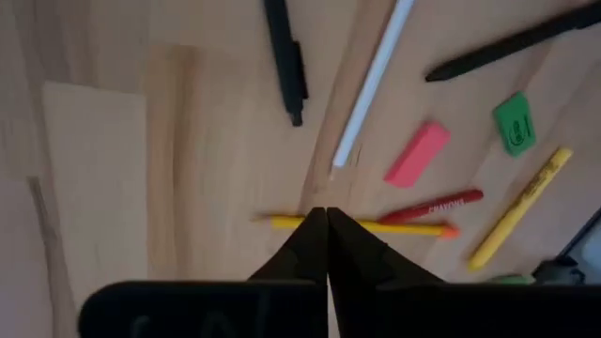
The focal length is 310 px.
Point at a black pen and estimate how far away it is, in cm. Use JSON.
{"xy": [285, 56], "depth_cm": 14.6}
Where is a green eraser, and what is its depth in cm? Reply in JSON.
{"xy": [512, 124], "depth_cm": 21.2}
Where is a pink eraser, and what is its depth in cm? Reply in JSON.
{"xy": [419, 153], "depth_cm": 20.3}
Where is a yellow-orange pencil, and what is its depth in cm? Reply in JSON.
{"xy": [406, 229], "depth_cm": 23.8}
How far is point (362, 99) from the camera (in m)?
0.172
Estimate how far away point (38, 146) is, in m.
0.140
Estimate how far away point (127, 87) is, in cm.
13.8
